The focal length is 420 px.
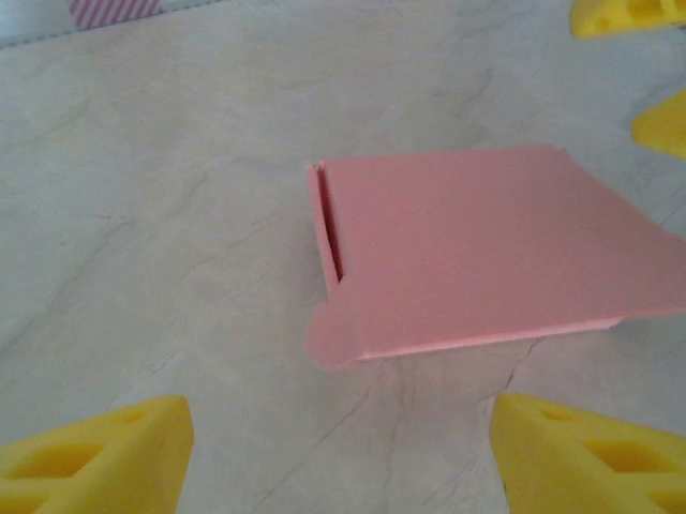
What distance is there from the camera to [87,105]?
33.5cm

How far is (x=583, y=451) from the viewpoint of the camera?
6.5 cm

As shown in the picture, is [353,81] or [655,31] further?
[655,31]

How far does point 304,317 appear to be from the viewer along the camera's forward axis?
228 millimetres

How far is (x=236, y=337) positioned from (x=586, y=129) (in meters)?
0.317

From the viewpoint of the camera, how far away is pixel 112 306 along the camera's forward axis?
227 millimetres

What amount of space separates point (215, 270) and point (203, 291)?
0.051ft

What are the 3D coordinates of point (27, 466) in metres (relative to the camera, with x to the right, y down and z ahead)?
(-0.049, 0.033, 0.065)

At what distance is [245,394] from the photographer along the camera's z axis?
201 mm

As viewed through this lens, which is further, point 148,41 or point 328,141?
point 148,41

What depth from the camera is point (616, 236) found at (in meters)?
0.190

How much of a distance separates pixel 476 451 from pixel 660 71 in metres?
0.418

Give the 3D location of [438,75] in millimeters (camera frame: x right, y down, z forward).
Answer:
(92, -166, 379)

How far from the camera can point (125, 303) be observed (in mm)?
228

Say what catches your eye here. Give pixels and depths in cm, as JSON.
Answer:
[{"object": "paper box", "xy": [473, 253], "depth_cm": 18.1}]

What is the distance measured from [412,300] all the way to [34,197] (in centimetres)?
26.0

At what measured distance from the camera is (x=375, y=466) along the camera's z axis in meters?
0.184

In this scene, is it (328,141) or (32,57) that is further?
(32,57)
